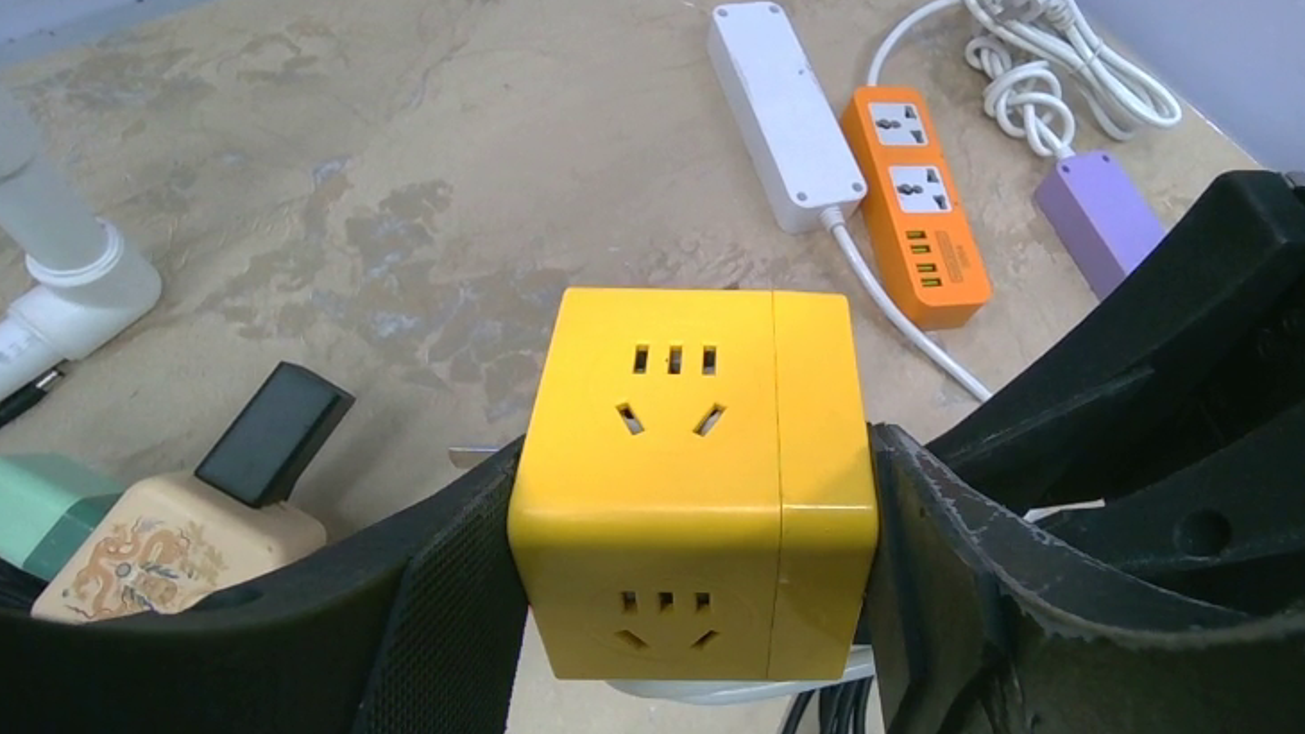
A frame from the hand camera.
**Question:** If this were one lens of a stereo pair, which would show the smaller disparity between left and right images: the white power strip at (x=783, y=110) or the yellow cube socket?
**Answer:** The white power strip

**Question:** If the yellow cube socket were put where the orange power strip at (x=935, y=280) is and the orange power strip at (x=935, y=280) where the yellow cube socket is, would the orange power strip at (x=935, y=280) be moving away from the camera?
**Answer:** No

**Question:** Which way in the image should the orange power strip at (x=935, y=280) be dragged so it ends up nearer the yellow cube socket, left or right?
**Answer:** Left

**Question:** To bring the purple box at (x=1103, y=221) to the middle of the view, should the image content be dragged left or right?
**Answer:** Left

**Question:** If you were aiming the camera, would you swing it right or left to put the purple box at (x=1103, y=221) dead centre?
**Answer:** Right

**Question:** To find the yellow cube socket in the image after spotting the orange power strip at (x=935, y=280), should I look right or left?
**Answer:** Left

